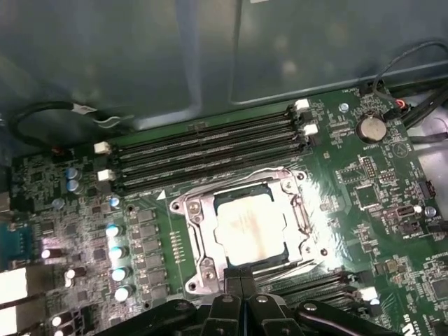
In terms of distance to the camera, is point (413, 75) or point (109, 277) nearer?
point (109, 277)

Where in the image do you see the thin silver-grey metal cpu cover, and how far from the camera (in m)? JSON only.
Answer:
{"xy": [190, 211], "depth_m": 0.193}

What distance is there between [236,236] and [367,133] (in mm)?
128

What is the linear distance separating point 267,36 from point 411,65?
0.487 ft

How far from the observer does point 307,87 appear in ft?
0.704

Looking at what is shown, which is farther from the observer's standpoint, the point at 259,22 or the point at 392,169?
the point at 392,169

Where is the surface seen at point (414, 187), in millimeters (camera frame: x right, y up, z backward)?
(146, -13, -209)

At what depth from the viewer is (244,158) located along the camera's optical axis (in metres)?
0.209

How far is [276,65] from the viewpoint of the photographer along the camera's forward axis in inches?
6.95

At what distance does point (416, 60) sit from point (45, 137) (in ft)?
0.923

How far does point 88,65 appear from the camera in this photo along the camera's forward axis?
140 millimetres

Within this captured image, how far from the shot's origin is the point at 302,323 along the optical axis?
102 millimetres

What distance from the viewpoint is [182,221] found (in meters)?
0.198

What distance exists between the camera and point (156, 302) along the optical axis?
0.184 metres

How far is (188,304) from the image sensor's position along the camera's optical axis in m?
0.107

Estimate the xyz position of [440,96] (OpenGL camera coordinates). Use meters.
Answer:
(0.185, 0.063, -0.233)

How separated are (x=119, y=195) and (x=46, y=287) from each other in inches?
2.89

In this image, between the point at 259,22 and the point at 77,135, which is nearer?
the point at 259,22

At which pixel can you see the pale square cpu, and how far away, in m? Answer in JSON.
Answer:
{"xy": [246, 231], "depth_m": 0.189}
